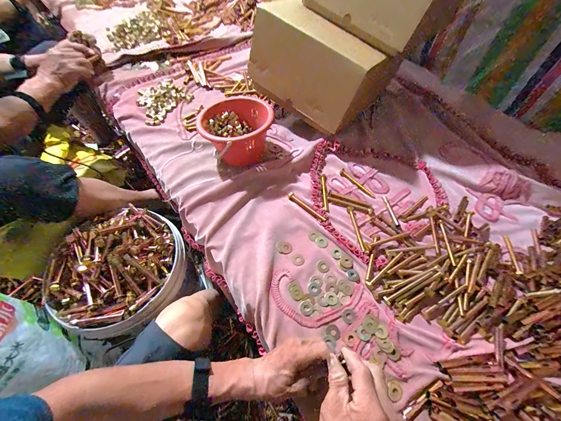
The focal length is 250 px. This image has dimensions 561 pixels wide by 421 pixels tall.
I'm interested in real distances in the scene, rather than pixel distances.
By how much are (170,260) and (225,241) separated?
19.6 centimetres

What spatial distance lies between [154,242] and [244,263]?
0.829ft

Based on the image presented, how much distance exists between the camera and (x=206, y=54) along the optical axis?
0.904 m

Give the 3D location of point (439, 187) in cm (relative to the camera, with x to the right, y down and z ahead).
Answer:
(39.8, -5.8, 61.9)

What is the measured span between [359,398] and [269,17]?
70.3 cm

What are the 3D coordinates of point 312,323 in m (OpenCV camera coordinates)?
(0.058, 0.204, 0.446)

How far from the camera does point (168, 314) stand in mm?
446

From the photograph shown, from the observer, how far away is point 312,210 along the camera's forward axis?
56.7cm

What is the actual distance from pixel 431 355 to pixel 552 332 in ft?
0.726

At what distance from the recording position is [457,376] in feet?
1.335

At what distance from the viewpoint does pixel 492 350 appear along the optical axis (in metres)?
0.428

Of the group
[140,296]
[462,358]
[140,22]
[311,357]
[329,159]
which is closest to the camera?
[311,357]

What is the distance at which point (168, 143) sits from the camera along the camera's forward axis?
2.167 ft

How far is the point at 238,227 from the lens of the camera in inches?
21.01

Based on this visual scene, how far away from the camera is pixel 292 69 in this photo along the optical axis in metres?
0.634

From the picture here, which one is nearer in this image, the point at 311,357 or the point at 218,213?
the point at 311,357

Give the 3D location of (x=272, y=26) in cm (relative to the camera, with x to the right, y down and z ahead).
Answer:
(-1.9, -42.0, 56.5)

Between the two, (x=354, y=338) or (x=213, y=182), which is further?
(x=213, y=182)

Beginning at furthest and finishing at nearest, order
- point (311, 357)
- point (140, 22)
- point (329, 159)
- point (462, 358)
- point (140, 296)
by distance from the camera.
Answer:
point (140, 22) > point (329, 159) > point (140, 296) > point (462, 358) > point (311, 357)

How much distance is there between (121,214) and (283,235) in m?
0.438

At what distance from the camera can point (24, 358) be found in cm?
49.3

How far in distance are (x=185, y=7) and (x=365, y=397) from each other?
1.500m

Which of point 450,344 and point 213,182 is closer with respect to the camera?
point 450,344
